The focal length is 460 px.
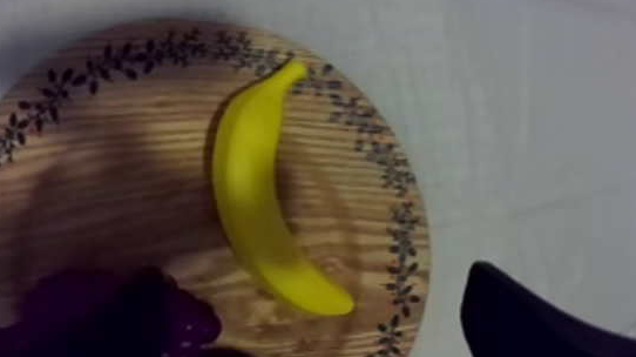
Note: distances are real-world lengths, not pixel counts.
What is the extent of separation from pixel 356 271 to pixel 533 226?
0.17 metres

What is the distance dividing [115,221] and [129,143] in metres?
0.05

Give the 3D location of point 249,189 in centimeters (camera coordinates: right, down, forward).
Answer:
(-3.7, 0.6, 24.7)

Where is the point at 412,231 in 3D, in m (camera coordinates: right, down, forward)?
(0.067, 0.037, 0.314)

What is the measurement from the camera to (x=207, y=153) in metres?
0.27

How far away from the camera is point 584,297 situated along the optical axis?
0.39 metres

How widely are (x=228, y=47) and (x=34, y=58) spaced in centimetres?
12.4

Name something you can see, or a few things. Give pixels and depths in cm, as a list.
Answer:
- wooden board [93, 186]: 25.1 cm

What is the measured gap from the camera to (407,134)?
315mm

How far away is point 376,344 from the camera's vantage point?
313 mm

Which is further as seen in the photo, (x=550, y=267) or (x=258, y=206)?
(x=550, y=267)

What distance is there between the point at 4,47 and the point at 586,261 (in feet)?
1.67

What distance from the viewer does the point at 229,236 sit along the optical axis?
255 mm

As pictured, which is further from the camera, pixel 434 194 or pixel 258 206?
pixel 434 194

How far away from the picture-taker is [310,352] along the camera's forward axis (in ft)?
0.98

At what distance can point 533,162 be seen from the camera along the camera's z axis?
353 mm

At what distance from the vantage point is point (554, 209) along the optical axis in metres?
0.36

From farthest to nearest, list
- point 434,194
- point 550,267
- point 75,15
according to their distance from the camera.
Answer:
point 550,267, point 434,194, point 75,15
